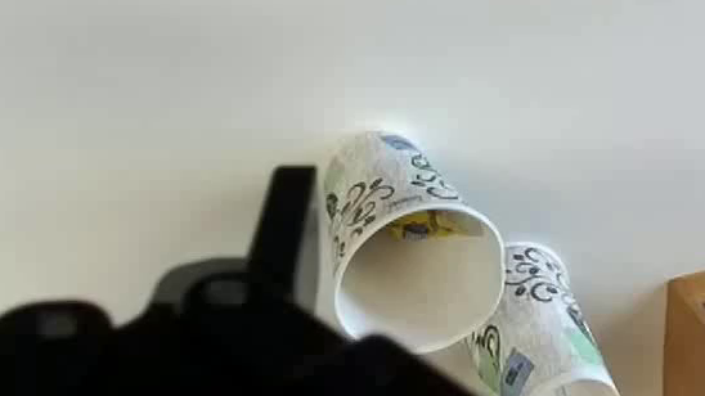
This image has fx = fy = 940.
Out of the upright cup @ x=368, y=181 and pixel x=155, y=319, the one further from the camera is the upright cup @ x=368, y=181.
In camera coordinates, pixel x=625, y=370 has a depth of 68.5 cm.
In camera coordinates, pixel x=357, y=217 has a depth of 46.8 cm.
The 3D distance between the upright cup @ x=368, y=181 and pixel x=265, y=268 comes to 36.1 cm.
